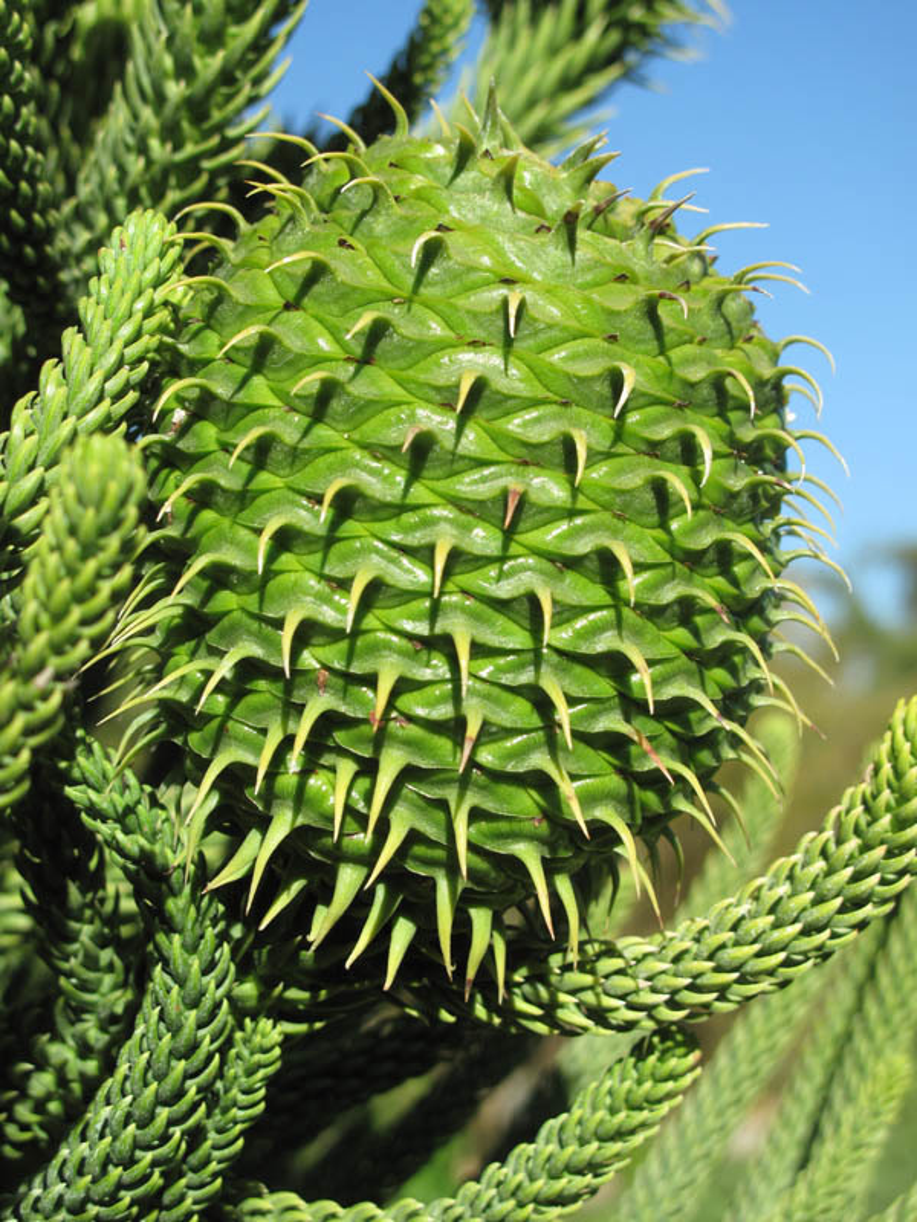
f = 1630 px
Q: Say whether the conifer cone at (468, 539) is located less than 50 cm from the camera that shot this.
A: Yes.
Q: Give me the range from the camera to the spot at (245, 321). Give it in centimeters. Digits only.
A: 23
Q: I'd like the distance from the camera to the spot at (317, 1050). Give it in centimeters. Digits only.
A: 28
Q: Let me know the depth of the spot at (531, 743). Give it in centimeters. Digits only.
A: 22
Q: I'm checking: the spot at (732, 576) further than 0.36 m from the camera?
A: No.
